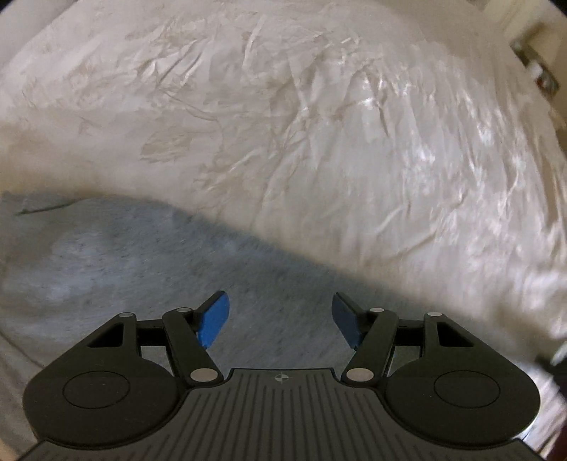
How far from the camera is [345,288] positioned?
0.794 feet

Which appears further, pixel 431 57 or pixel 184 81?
pixel 431 57

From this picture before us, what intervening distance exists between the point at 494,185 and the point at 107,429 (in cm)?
51.1

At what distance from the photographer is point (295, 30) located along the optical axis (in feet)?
1.169

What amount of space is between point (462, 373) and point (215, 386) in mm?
67

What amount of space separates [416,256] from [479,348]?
21.9 cm

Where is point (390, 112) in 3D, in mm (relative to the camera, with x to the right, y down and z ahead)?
(156, -188, 324)

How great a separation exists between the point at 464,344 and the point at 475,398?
3.2 centimetres

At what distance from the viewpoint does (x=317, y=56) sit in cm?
33.9

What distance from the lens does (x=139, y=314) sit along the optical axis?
20.6cm

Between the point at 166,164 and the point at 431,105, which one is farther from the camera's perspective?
the point at 431,105

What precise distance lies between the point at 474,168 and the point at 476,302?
0.709 ft

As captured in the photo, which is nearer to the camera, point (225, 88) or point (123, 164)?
point (123, 164)

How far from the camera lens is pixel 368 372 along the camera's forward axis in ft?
0.204

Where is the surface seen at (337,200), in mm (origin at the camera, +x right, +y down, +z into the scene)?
(57, -44, 266)

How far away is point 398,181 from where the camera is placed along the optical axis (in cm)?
28.7

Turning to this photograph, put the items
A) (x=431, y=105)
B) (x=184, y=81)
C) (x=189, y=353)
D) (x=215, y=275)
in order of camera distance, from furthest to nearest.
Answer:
(x=431, y=105), (x=184, y=81), (x=215, y=275), (x=189, y=353)

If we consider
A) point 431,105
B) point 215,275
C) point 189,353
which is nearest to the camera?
point 189,353

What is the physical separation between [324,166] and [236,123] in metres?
0.111

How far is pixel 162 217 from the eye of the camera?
0.762 ft

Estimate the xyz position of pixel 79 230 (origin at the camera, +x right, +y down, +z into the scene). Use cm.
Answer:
(-21.0, -1.3, 21.3)

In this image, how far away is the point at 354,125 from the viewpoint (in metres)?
0.301

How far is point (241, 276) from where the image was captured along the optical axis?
231mm
